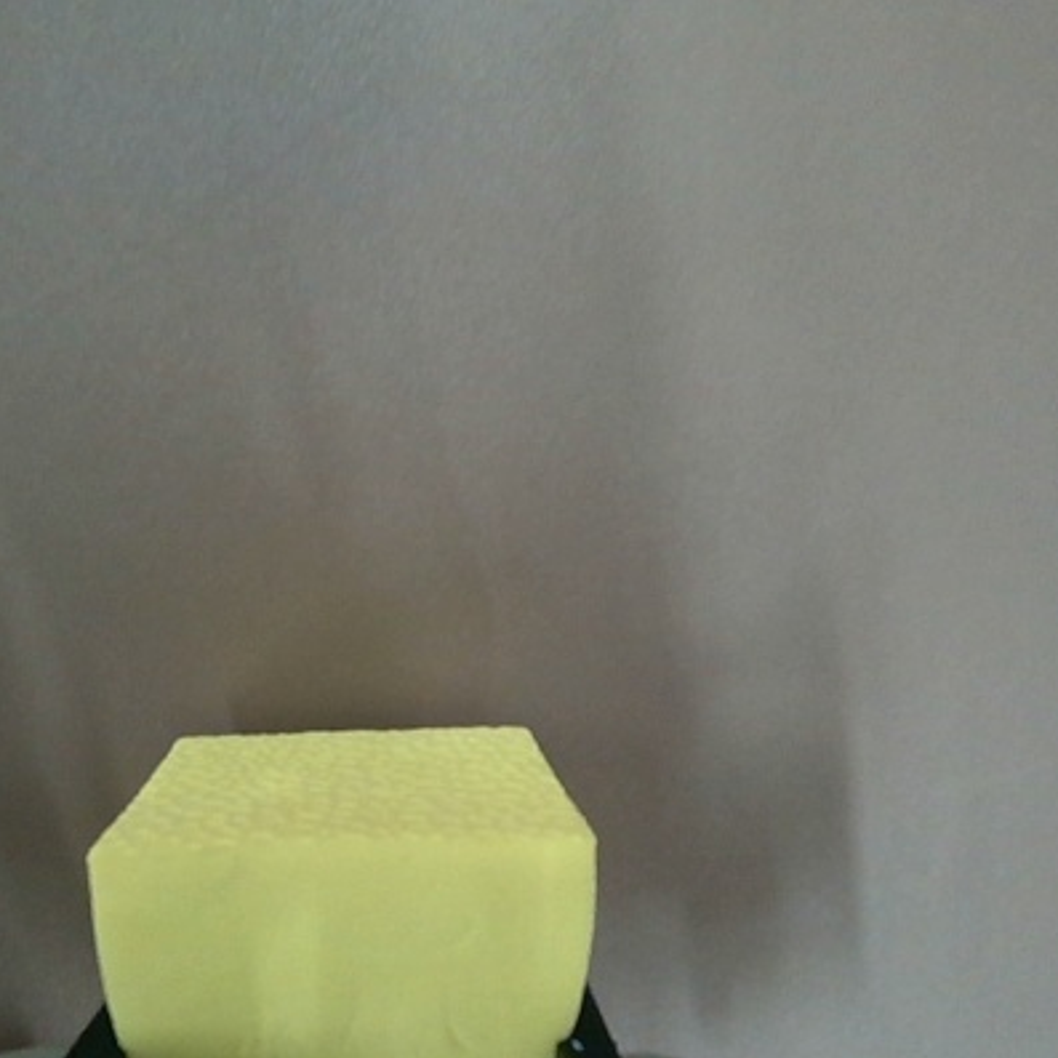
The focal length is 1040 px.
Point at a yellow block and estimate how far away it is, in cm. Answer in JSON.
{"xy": [347, 915], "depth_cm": 12.4}
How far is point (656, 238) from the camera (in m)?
0.171
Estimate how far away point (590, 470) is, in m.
0.180
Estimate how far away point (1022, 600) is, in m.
0.195
